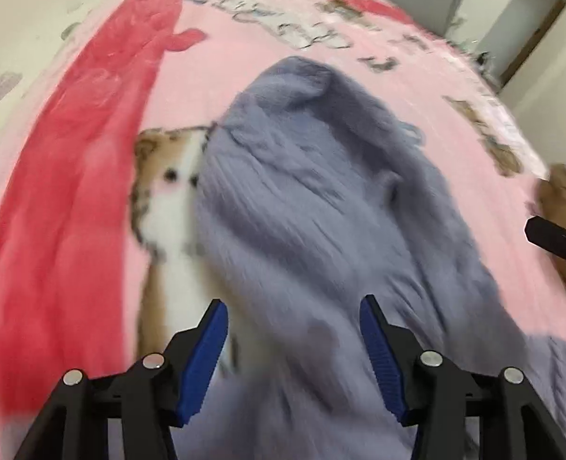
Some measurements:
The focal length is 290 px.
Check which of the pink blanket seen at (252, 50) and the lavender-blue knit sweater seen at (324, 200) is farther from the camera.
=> The pink blanket is the farther one.
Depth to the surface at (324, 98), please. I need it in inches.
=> The surface at (324, 98) sits about 10 inches away.
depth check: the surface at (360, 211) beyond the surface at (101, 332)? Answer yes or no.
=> yes
